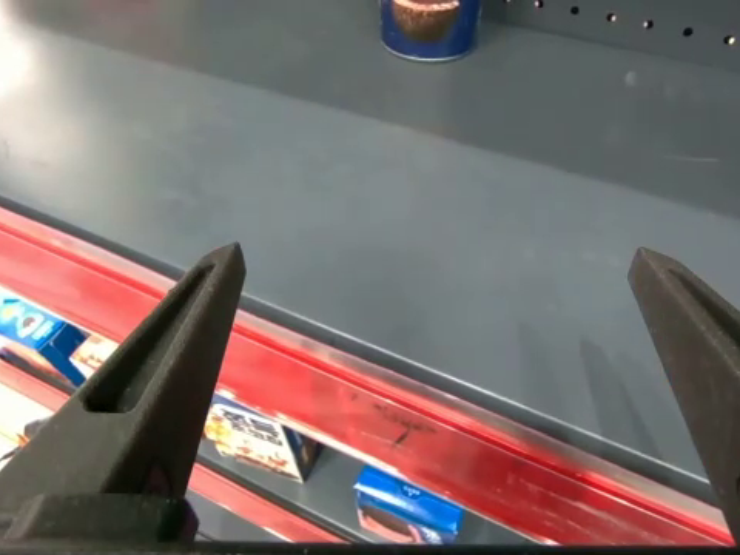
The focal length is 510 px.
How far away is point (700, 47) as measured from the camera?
12.47 inches

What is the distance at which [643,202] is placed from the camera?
24.1 centimetres

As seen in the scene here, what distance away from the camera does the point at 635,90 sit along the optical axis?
306 mm

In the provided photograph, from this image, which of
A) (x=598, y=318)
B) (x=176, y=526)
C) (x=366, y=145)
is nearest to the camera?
(x=176, y=526)

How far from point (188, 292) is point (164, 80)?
250 mm

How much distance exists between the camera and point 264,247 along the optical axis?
0.740 ft

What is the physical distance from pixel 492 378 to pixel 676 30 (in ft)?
0.940

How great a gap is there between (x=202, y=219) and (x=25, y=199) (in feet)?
0.292

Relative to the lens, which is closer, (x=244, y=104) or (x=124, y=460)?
(x=124, y=460)

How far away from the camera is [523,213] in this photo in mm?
237

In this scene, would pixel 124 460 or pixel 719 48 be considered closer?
pixel 124 460

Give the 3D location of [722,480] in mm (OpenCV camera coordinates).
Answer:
(63, 36, 85)

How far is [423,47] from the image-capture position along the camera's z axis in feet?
1.047

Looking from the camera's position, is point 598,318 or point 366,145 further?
point 366,145

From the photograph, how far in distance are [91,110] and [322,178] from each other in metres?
0.143

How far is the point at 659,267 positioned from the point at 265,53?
0.298m

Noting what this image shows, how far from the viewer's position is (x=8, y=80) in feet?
1.015

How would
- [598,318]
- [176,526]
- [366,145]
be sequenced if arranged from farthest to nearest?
[366,145]
[598,318]
[176,526]

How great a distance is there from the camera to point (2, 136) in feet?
0.901

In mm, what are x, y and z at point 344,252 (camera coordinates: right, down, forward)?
(-11, -11, 223)

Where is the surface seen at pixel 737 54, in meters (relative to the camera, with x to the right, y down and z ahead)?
(0.241, -0.146, 0.311)

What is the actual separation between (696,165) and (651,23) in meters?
0.125

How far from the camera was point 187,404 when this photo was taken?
0.092 meters
